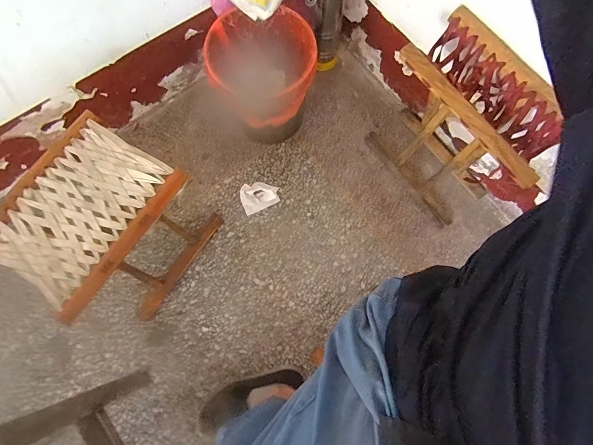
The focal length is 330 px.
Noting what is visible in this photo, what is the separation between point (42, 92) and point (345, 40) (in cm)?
80.7

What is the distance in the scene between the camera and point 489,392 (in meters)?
0.254

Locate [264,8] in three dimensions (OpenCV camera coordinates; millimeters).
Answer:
(-55, -368, 563)

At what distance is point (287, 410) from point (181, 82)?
0.904m

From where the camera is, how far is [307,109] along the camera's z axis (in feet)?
3.192

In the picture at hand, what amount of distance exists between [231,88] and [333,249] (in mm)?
461

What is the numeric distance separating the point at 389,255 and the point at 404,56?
479mm

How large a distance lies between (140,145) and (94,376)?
60.7 centimetres

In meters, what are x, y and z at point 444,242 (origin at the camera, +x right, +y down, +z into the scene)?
(0.399, 0.054, 0.886)

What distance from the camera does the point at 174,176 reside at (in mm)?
605

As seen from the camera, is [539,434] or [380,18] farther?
[380,18]

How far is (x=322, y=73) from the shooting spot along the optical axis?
0.986 m

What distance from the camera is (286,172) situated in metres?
0.922

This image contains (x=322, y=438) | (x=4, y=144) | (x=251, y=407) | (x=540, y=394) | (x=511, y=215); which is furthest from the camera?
(x=511, y=215)

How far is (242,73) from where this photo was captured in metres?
0.740

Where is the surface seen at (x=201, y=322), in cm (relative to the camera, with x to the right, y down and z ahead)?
(-23.8, 24.9, 82.0)

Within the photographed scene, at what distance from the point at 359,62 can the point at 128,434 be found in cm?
116.3

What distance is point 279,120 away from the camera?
76.4 cm

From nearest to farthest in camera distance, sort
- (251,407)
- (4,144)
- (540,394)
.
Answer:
1. (540,394)
2. (251,407)
3. (4,144)

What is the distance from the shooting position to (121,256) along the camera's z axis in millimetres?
556

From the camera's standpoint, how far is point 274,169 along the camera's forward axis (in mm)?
923

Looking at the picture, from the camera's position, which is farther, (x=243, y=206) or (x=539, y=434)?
(x=243, y=206)

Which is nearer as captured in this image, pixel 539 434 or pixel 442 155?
pixel 539 434
